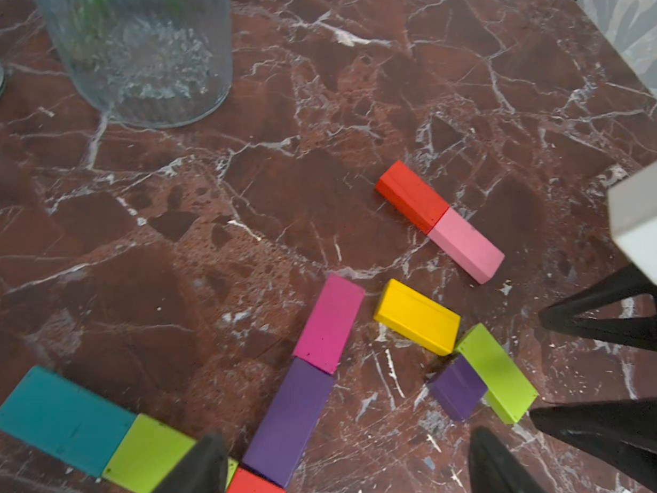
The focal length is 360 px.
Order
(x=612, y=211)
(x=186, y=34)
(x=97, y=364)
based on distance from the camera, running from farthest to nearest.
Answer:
(x=186, y=34) → (x=97, y=364) → (x=612, y=211)

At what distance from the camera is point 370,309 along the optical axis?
268 millimetres

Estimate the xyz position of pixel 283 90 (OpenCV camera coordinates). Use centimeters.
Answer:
(-4.2, -13.7, 33.9)

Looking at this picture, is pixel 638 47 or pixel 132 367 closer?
pixel 132 367

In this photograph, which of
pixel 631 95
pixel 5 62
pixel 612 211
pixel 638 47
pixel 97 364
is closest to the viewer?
pixel 612 211

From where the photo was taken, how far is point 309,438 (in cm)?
22.4

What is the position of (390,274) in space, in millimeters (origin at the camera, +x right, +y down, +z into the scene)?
(50, 21, 283)

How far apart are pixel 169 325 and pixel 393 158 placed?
22.7cm

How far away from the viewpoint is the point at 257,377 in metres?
0.23

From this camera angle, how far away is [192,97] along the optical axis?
0.28 metres

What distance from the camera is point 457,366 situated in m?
0.25

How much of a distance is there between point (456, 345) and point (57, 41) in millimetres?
334

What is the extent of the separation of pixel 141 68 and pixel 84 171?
0.267ft

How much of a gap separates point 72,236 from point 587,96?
57.4cm

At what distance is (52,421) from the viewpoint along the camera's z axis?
191 millimetres

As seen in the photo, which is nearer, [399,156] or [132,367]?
[132,367]

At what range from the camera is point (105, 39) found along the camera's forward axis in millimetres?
229

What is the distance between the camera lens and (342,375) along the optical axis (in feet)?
0.80

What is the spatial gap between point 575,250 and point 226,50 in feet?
1.16

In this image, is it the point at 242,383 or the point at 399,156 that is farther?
the point at 399,156

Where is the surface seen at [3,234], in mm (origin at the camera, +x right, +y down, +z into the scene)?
(-204, -7, 238)

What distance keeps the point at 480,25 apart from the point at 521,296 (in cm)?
35.2

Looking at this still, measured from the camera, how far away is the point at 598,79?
47.3cm
